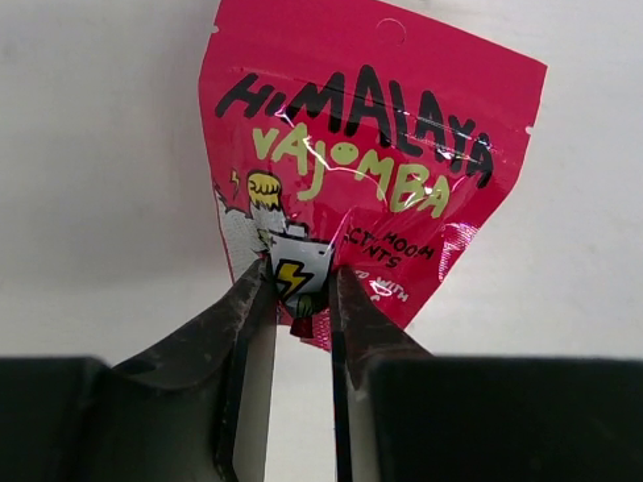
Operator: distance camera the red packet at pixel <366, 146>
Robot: Depth: 5.1 in.
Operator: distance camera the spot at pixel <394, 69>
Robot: Depth: 5.2 in.
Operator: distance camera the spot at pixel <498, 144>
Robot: Depth: 5.3 in.
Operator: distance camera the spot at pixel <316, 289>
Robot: Depth: 5.3 in.
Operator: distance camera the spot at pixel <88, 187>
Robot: Depth: 6.5 in.
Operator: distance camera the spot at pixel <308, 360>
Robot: Depth: 7.8 in.
